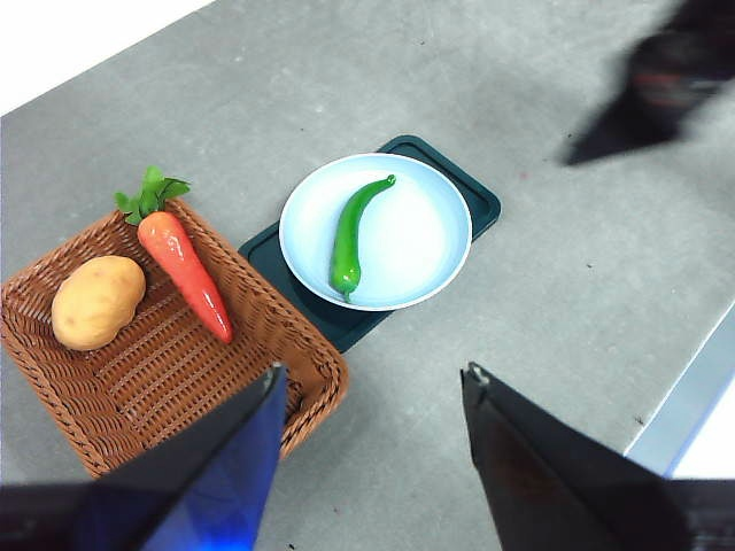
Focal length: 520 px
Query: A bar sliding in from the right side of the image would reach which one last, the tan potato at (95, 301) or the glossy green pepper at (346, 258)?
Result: the tan potato
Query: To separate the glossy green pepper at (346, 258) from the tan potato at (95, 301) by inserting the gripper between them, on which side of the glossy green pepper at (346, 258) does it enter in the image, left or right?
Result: left
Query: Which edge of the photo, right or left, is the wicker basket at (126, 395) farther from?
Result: right
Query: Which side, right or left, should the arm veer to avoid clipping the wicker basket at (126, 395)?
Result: right
